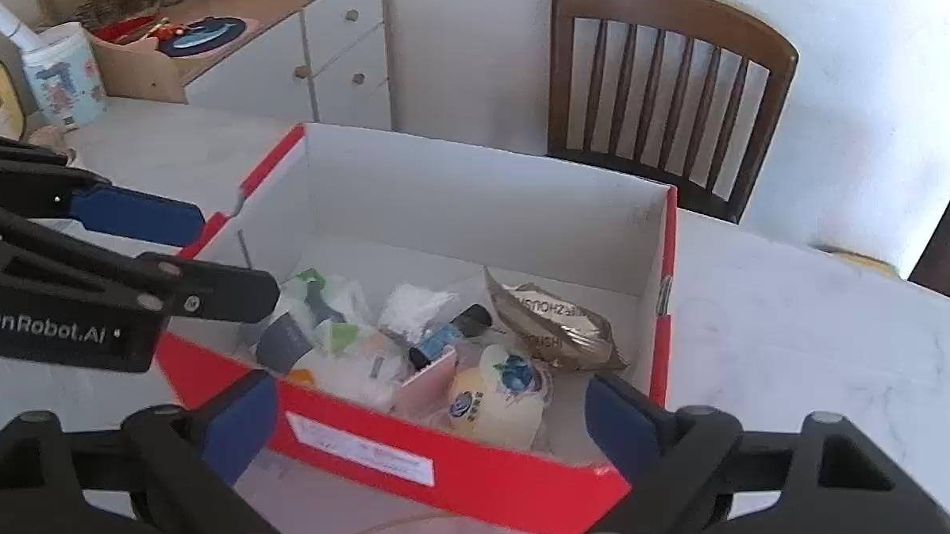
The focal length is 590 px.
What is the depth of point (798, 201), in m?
1.10
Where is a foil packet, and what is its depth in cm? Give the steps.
Position in the image: (567, 336)
Endpoints: (536, 358), (564, 299)
Span in pixels = sqrt((564 - 536)^2 + (358 - 299)^2) = 65 px
Physical span ≈ 4.1 cm
Depth = focal length * physical span / span in pixels = 590 * 4.1 / 65 = 37.2 cm
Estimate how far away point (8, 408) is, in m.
0.37
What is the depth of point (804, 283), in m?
0.44
